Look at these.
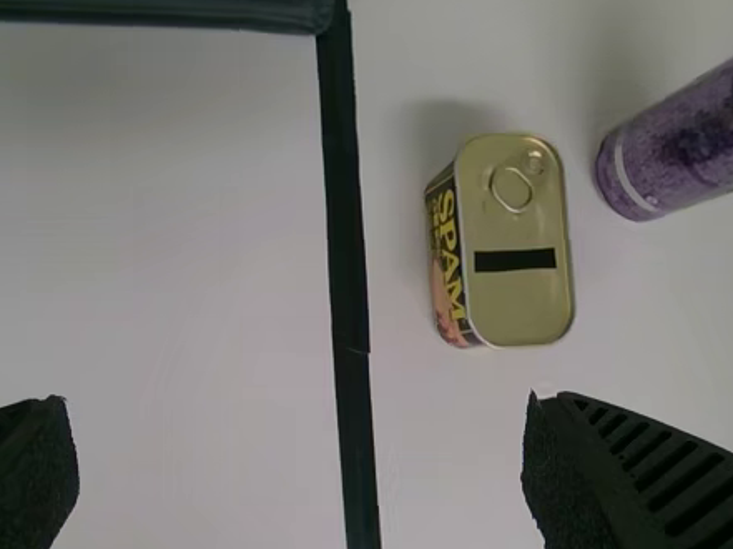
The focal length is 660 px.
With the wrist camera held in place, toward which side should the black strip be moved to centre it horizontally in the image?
left

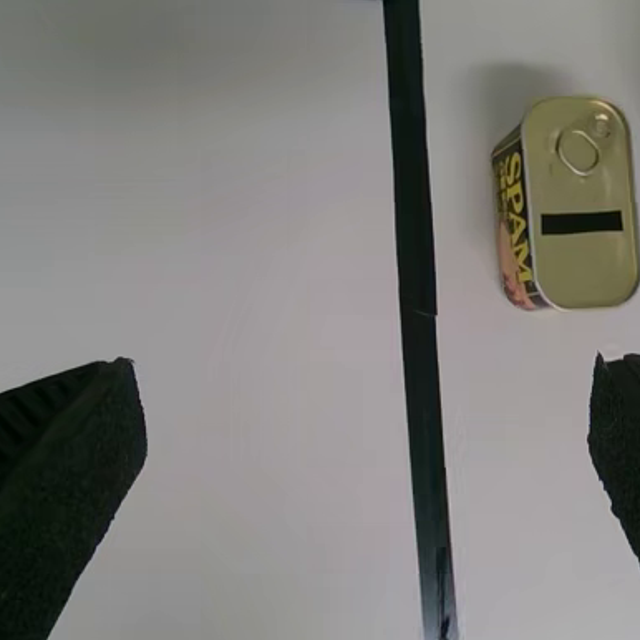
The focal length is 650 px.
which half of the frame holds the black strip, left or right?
right

